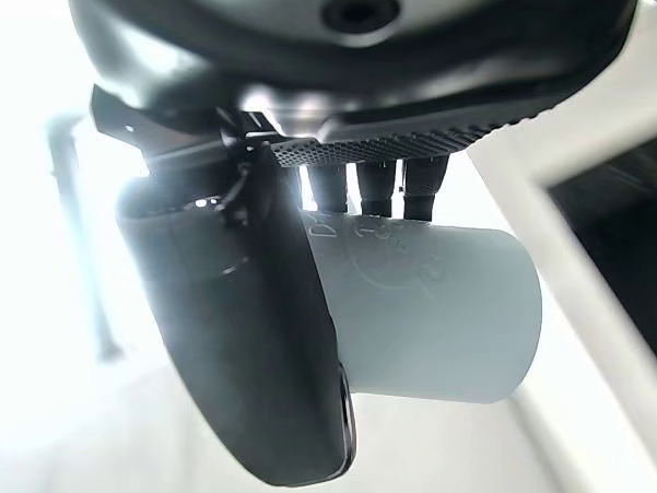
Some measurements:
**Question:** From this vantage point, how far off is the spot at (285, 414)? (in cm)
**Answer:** about 7.7 cm

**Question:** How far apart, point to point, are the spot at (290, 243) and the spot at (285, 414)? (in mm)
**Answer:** about 41 mm

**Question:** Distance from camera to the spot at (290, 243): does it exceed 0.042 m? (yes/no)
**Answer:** yes

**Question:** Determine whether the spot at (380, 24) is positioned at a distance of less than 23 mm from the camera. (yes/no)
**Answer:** no

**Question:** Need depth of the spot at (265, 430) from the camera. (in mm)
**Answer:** about 77 mm

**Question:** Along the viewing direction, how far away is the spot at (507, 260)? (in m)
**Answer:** about 0.121 m

